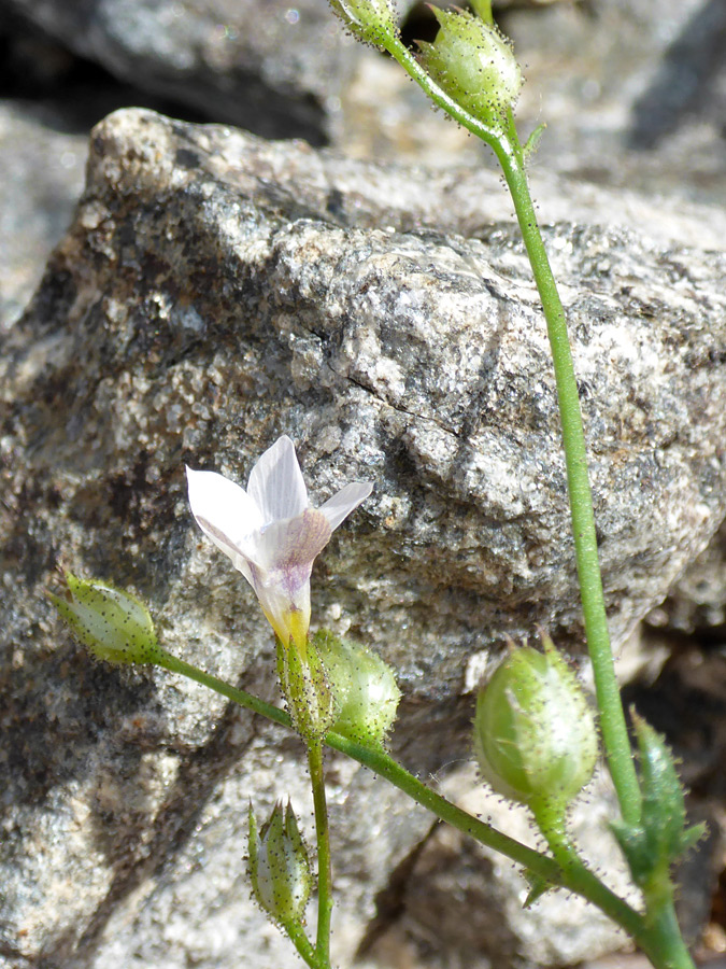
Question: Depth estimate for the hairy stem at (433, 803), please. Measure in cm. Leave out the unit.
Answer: 6.3

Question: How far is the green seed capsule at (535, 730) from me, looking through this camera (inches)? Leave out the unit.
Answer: 2.3

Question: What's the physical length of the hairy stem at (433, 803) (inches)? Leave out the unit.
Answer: 0.9

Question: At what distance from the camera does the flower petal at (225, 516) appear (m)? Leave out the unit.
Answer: 0.062

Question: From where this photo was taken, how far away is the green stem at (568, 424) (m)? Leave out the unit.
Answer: 0.064

